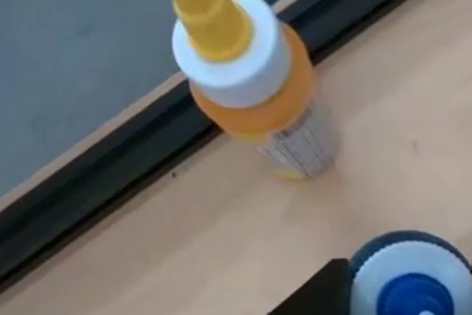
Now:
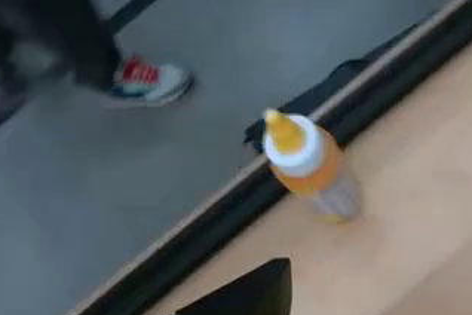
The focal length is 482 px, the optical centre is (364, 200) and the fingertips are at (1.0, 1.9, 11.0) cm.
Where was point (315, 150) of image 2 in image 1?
[271, 58]
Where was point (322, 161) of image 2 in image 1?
[282, 80]
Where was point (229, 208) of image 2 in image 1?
[119, 153]
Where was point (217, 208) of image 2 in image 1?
[100, 152]
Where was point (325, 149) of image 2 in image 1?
[289, 58]
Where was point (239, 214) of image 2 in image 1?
[135, 165]
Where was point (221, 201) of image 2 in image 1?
[109, 140]
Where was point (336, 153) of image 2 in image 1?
[305, 68]
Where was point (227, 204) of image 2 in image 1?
[117, 146]
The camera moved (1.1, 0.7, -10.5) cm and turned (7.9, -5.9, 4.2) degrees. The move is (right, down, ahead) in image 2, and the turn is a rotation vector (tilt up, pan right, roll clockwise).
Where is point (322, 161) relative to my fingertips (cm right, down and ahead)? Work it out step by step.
Same point in image 1: (282, 80)
Lens distortion: small
Without the rotation = (282, 80) rotated by (-7.9, 5.9, -4.2) degrees = (328, 154)
Parallax in y = 154 - 161 = -7 px, too small to triangulate
Depth ≈ 24.1 cm
Right of the camera = (x - centre x) · depth / focal length = (322 - 364) · 24.1 / 482 = -2.1 cm
Down from the camera = (y - centre y) · depth / focal length = (161 - 200) · 24.1 / 482 = -2.0 cm
From the fingertips = (right, down, depth) - fingertips = (-2.1, -2.0, 24.1) - (1.0, 1.9, 11.0) = (-3.1, -3.9, 13.1) cm
Would the fingertips close on that exact spot? no
